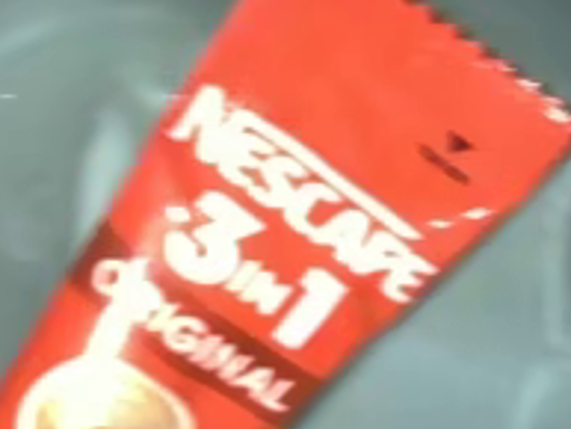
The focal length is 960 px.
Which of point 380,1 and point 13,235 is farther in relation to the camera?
point 13,235

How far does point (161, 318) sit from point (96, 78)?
1.39 inches

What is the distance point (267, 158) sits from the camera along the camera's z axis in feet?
0.379

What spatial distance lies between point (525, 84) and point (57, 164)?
6.2cm

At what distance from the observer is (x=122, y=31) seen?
12.8 cm

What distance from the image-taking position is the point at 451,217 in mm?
117

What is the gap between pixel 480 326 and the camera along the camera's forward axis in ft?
0.396

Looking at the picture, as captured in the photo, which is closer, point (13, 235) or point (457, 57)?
point (457, 57)

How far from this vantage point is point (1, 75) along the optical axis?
0.437 ft

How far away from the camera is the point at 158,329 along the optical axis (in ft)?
0.381

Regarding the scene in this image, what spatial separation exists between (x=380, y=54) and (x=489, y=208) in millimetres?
22

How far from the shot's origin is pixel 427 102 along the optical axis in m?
0.115

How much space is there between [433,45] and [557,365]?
0.041m

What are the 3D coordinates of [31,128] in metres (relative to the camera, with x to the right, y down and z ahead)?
(-0.036, -0.012, 0.133)

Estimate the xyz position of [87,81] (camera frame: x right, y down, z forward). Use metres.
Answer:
(-0.027, -0.018, 0.130)

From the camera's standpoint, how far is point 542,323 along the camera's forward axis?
11.9 centimetres

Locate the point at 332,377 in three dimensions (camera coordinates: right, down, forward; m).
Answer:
(0.006, 0.021, 0.123)

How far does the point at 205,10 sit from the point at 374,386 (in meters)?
0.052

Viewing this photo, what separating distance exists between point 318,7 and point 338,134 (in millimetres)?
15

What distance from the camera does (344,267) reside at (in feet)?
0.382
